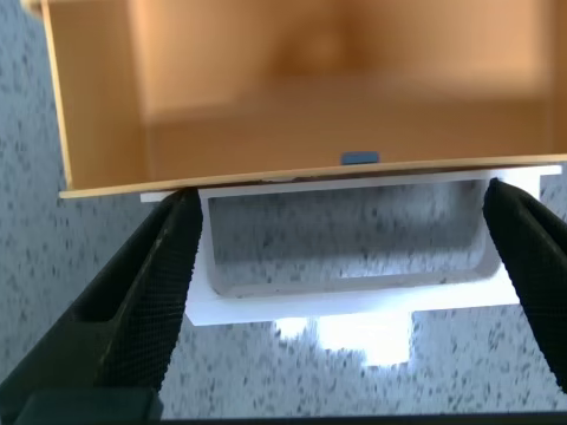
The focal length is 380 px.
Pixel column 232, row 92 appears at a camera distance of 173mm.
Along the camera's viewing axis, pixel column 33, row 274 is 204mm out.
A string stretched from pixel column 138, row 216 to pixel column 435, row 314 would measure 159mm.
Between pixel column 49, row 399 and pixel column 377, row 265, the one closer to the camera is pixel column 49, row 399.
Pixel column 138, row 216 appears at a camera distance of 196mm.
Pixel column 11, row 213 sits 200mm from the camera.
